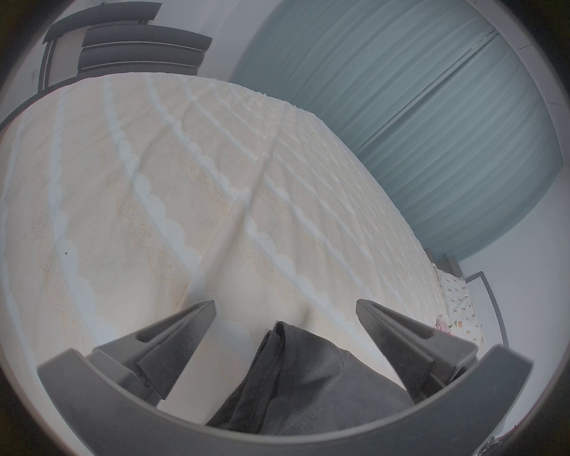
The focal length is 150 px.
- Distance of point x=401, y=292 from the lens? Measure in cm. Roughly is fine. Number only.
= 30
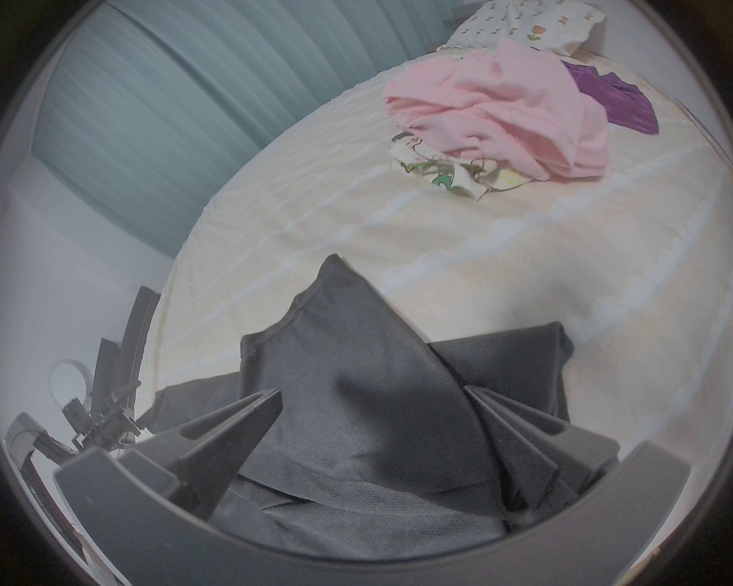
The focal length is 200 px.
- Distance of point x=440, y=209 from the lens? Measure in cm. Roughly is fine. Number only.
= 15
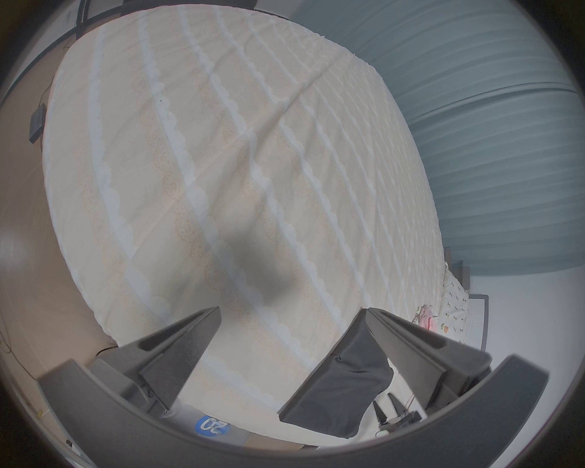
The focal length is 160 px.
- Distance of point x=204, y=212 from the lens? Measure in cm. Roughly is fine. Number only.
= 13
